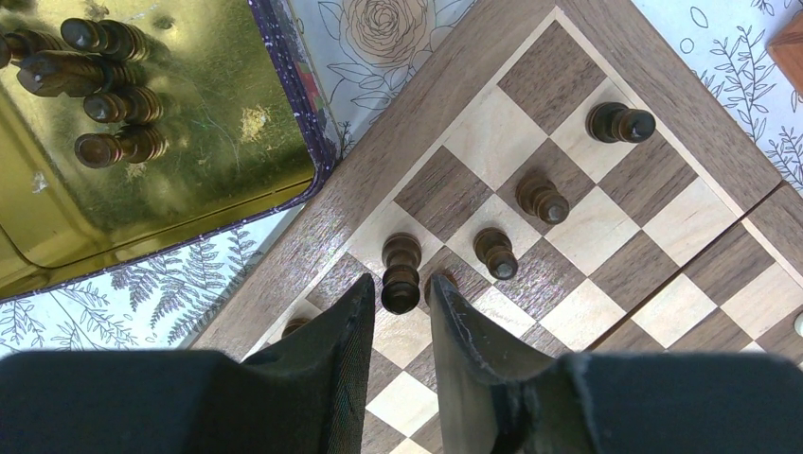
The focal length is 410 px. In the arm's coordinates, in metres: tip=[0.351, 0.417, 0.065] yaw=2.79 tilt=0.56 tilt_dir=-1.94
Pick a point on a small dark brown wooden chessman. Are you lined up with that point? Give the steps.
Small dark brown wooden chessman: pixel (402, 248)
Where the gripper would land: (403, 281)
Gap right in the picture ≈ 0.000 m
Gap up in the picture ≈ 0.003 m
Picture right, in the arm's axes = (cos(yaw), sin(yaw)) = (cos(2.79), sin(2.79)) = (-0.939, 0.344)
Picture up, in the arm's axes = (-sin(yaw), cos(yaw)) = (-0.344, -0.939)
Move = gap right * picture right + gap up * picture up = 0.000 * (-0.939, 0.344) + 0.003 * (-0.344, -0.939) = (-0.001, -0.003) m
Target = tip + move = (0.351, 0.417) + (-0.001, -0.003) = (0.350, 0.414) m
Distance to move = sqrt((-0.001)^2 + (-0.003)^2) = 0.003 m
Lined up (within 0.02 m)? 0.003 < 0.02, so yes
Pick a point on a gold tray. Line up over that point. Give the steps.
Gold tray: pixel (87, 218)
Where the gripper would land: (403, 281)
Gap right in the picture ≈ -0.150 m
Gap up in the picture ≈ 0.011 m
Picture right, in the arm's axes = (cos(yaw), sin(yaw)) = (cos(2.79), sin(2.79)) = (-0.939, 0.344)
Picture up, in the arm's axes = (-sin(yaw), cos(yaw)) = (-0.344, -0.939)
Move = gap right * picture right + gap up * picture up = -0.150 * (-0.939, 0.344) + 0.011 * (-0.344, -0.939) = (0.137, -0.062) m
Target = tip + move = (0.351, 0.417) + (0.137, -0.062) = (0.488, 0.355) m
Distance to move = sqrt(0.137^2 + (-0.062)^2) = 0.150 m
Lined up to begin with (within 0.02 m)? 0.150 >= 0.02, so no
